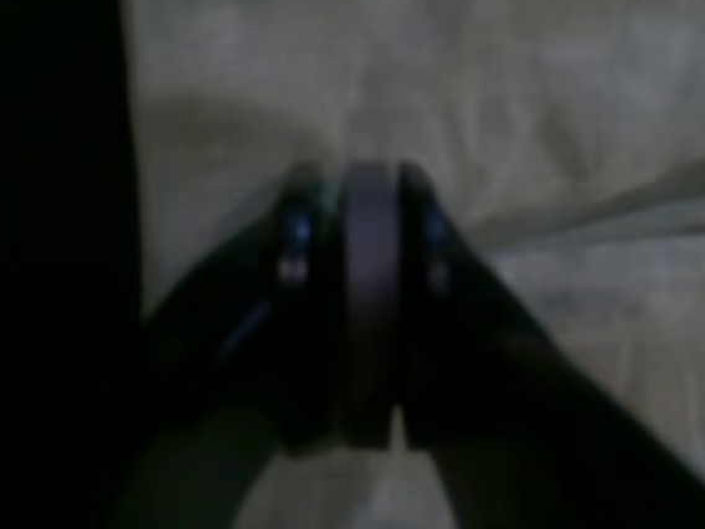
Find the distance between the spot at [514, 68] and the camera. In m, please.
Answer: 0.123 m
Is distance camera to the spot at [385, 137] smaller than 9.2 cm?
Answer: no
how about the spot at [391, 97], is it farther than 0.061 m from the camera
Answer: yes
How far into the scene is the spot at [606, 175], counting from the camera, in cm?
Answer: 12.6 cm
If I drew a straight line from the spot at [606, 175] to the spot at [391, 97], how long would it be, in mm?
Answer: 43 mm
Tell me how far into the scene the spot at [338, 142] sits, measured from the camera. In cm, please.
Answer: 12.3 cm
